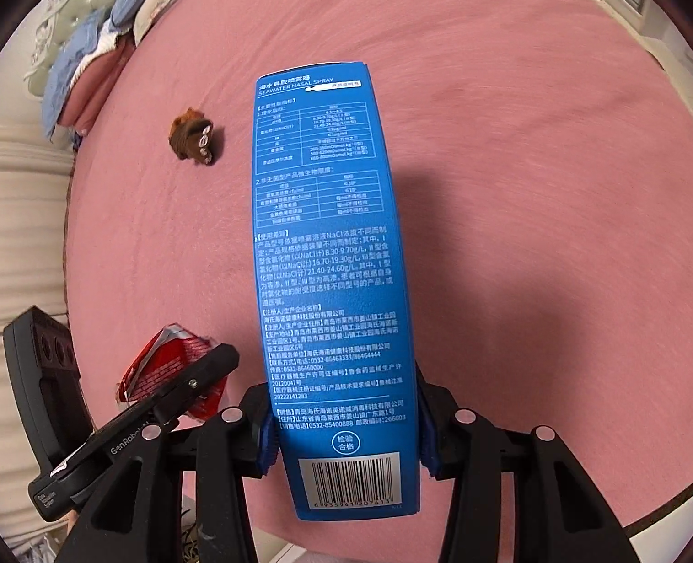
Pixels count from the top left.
the surface at x=237, y=90 distance from viewpoint = 26.7 cm
the surface at x=550, y=275 distance from viewpoint = 14.4 cm
the surface at x=568, y=340 distance from viewpoint = 13.7 cm
the surface at x=472, y=455 distance from viewpoint = 5.7 cm
the surface at x=186, y=184 distance from viewpoint = 30.4 cm
